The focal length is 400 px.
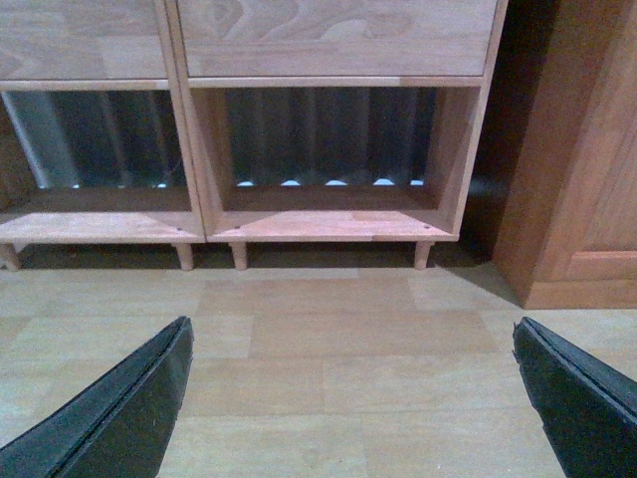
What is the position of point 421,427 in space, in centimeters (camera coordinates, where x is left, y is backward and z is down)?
(-17.1, -65.3, 30.5)

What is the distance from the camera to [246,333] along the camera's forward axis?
832mm

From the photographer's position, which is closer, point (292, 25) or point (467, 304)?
point (292, 25)

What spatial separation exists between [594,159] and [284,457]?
0.74 m

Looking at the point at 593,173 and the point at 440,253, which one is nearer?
the point at 593,173

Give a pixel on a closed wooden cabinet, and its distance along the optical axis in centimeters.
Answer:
(577, 149), 70.5 centimeters

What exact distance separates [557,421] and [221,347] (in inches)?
30.36

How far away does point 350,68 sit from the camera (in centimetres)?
74.4

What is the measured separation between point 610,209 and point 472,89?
36.0 centimetres

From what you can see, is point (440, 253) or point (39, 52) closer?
point (39, 52)

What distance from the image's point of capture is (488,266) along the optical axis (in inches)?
40.14

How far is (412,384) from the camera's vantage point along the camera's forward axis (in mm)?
726

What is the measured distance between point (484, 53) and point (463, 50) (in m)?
0.04

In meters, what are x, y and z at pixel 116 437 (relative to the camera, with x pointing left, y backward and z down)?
(0.036, -0.070, 0.035)

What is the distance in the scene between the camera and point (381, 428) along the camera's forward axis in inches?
25.74

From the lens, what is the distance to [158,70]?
735 millimetres

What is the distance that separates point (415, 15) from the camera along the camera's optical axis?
2.283 ft

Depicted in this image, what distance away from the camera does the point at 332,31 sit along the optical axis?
0.71 m
